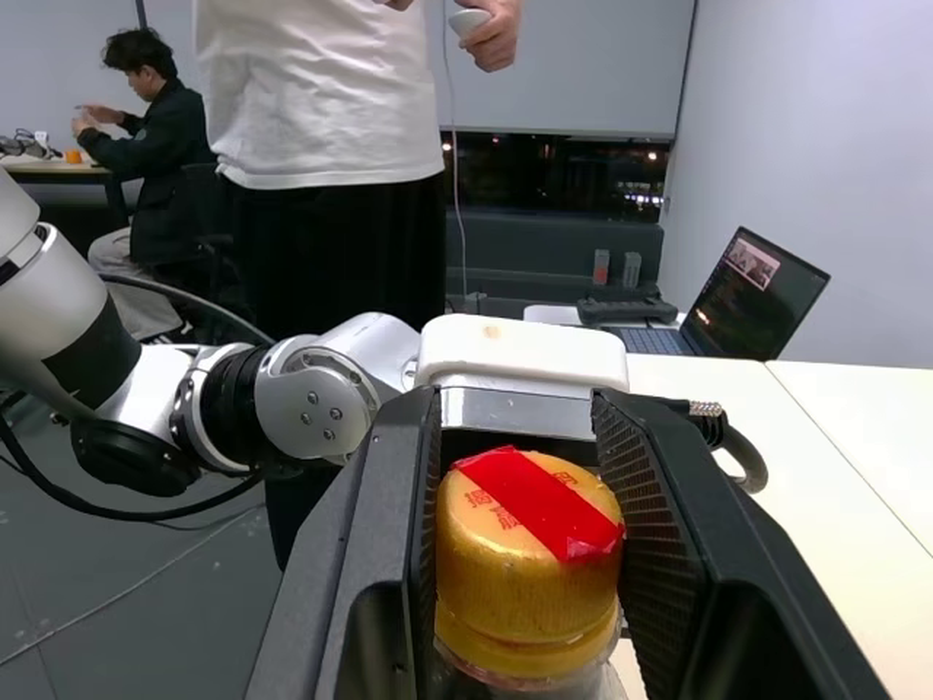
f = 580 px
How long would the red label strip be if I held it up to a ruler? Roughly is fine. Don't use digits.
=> twenty-five millimetres
